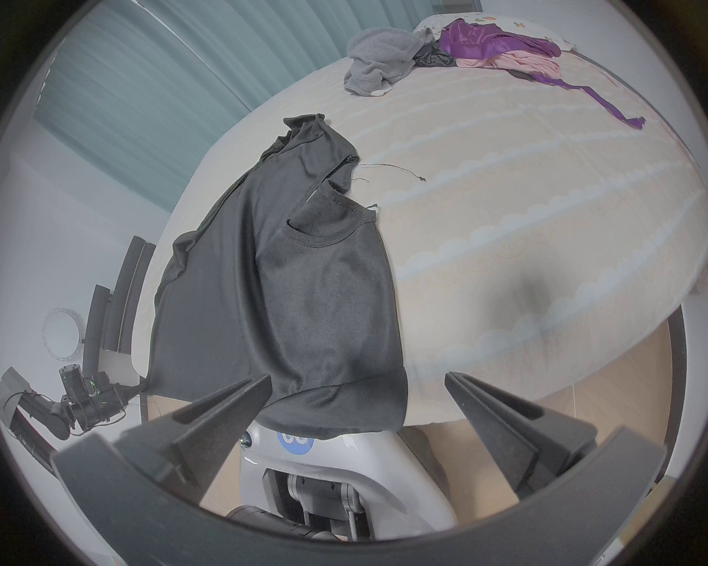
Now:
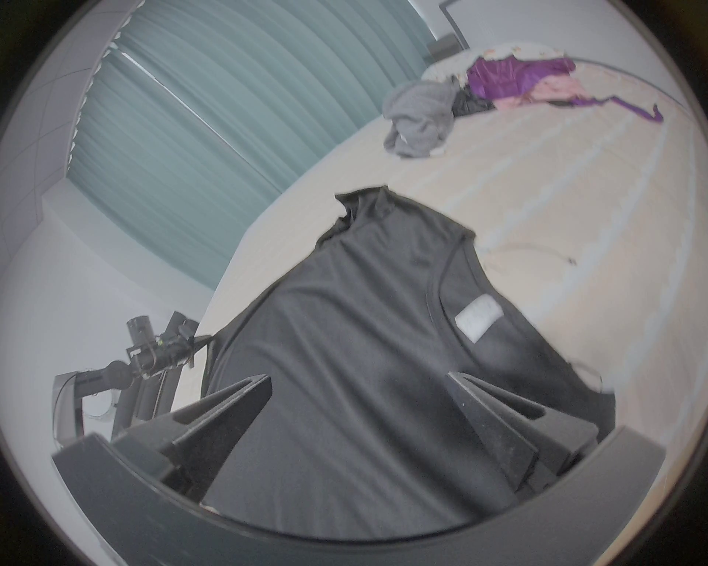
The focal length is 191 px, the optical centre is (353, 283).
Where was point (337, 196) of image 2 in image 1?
[285, 120]
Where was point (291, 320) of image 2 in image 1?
[229, 218]
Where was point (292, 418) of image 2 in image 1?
[218, 283]
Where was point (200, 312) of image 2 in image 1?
[158, 236]
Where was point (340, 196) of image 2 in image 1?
[288, 120]
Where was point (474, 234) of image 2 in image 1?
[357, 158]
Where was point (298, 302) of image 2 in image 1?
[237, 205]
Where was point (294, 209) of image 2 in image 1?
[254, 130]
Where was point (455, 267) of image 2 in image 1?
[337, 177]
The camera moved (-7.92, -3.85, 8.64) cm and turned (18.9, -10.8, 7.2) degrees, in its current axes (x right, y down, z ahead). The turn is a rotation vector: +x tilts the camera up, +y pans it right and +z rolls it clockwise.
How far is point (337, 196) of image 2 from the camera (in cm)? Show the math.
Same point in image 1: (285, 120)
Lens distortion: too large to triangulate
Estimated depth ≈ 34.3 cm
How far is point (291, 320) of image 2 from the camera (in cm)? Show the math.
Same point in image 1: (229, 218)
Lens distortion: too large to triangulate
Estimated depth ≈ 27.3 cm
